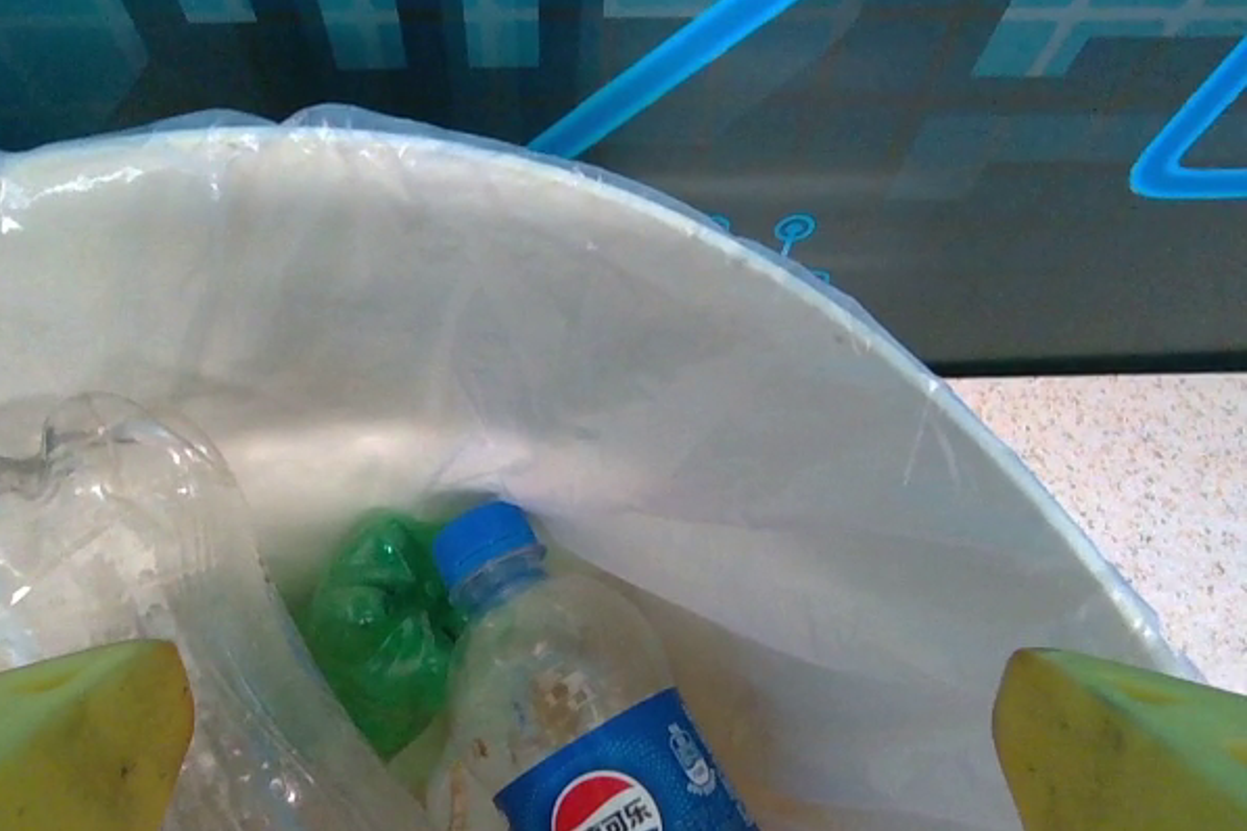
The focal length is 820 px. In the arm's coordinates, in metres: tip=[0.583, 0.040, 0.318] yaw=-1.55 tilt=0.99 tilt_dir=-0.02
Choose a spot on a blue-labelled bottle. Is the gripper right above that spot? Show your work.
Blue-labelled bottle: pixel (610, 792)
Going straight down, the gripper lands at: (562, 772)
Offset right in the picture ≈ 0.011 m
Offset up in the picture ≈ -0.004 m
Picture right, in the arm's axes = (cos(yaw), sin(yaw)) = (cos(-1.55), sin(-1.55)) = (0.021, -1.000)
Picture up, in the arm's axes = (-sin(yaw), cos(yaw)) = (1.000, 0.021)
Move = offset right × picture right + offset up × picture up = 0.011 × (0.021, -1.000) + (-0.004) × (1.000, 0.021) = (-0.004, -0.011) m
Goal = tip + move = (0.583, 0.040) + (-0.004, -0.011) = (0.579, 0.029) m
Length of the move = √((-0.004)² + (-0.011)²) = 0.012 m
Lined up (within 0.02 m)? 0.012 < 0.02, so yes
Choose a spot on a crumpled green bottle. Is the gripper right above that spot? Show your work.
Crumpled green bottle: pixel (374, 623)
Going straight down, the gripper lands at: (562, 772)
Offset right in the picture ≈ -0.055 m
Offset up in the picture ≈ 0.041 m
Picture right, in the arm's axes = (cos(yaw), sin(yaw)) = (cos(-1.55), sin(-1.55)) = (0.021, -1.000)
Picture up, in the arm's axes = (-sin(yaw), cos(yaw)) = (1.000, 0.021)
Move = offset right × picture right + offset up × picture up = -0.055 × (0.021, -1.000) + 0.041 × (1.000, 0.021) = (0.040, 0.056) m
Goal = tip + move = (0.583, 0.040) + (0.040, 0.056) = (0.623, 0.096) m
Length of the move = √(0.040² + 0.056²) = 0.069 m
Lined up (within 0.02 m)? 0.069 ≥ 0.02, so no
